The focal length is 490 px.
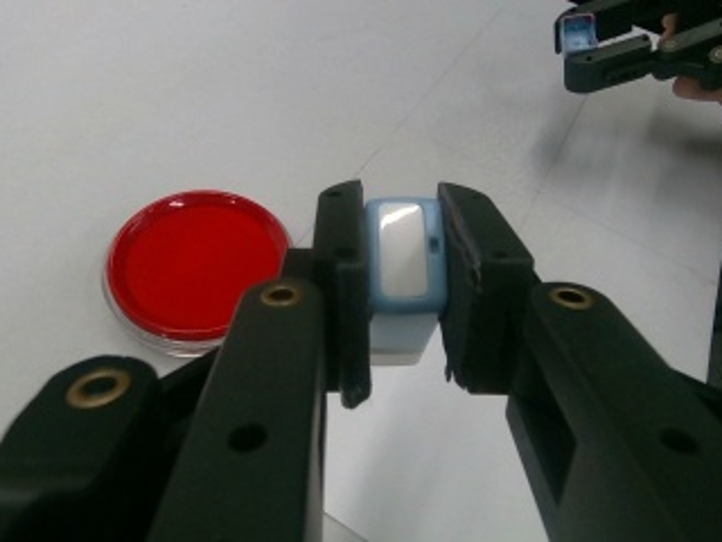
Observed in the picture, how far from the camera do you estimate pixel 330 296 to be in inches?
3.43

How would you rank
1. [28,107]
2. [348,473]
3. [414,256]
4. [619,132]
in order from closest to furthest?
1. [414,256]
2. [348,473]
3. [28,107]
4. [619,132]

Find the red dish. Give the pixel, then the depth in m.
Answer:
(195, 267), 0.206 m

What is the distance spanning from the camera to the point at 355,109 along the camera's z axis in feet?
0.99

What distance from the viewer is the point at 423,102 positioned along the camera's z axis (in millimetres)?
316

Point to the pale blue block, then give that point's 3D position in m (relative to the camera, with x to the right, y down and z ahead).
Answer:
(402, 272), at (0.009, 0.000, 0.101)

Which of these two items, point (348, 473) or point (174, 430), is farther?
point (348, 473)

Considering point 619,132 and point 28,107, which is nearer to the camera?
point 28,107

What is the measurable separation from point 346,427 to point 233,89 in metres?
0.21

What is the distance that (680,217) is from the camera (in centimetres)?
29.0

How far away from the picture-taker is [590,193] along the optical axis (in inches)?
11.42

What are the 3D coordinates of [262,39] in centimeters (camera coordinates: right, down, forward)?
(-6.6, -15.7, 33.0)

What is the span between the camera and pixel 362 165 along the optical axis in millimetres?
274

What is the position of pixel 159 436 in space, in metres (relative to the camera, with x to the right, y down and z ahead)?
(-0.027, 0.022, 0.064)

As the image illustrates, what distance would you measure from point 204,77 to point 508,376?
10.87 inches

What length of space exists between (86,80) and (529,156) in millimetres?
266

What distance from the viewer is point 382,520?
173mm

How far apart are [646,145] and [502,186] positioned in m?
0.12

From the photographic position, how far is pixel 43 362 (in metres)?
0.19
